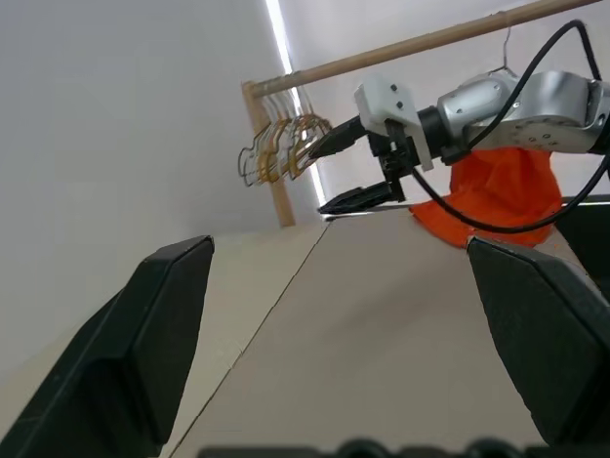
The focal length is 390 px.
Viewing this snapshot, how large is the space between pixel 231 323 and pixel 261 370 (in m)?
0.133

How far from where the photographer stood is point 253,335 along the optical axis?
1.622ft

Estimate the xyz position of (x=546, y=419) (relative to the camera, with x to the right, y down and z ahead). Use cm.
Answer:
(4.6, 3.7, 7.3)

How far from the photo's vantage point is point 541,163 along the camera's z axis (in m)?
0.598

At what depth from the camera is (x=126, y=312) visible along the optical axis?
0.066m

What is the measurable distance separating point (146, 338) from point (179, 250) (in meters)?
0.025

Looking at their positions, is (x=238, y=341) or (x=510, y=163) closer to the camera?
(x=238, y=341)

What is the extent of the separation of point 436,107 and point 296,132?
0.489 meters

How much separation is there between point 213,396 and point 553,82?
0.439 m

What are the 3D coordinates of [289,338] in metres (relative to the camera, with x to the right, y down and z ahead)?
(-0.019, 0.133, 0.468)

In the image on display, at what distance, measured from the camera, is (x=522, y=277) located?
3.11 inches

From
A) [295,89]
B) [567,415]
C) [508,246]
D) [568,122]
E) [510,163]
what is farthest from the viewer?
[295,89]

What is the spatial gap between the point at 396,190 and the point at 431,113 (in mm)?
79

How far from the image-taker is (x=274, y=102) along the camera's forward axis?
841 mm

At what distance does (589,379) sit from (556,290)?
0.015m

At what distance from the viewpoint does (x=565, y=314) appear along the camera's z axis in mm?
66

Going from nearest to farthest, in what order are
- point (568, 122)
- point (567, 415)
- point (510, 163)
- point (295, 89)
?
point (567, 415), point (568, 122), point (510, 163), point (295, 89)

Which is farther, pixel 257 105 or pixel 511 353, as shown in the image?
pixel 257 105

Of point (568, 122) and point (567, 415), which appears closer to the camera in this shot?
point (567, 415)

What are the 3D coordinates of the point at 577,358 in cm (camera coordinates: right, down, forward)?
(4.6, 2.2, 6.4)

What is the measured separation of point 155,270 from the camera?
0.244 feet

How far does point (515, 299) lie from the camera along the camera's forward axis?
0.082 m

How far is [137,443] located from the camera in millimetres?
69
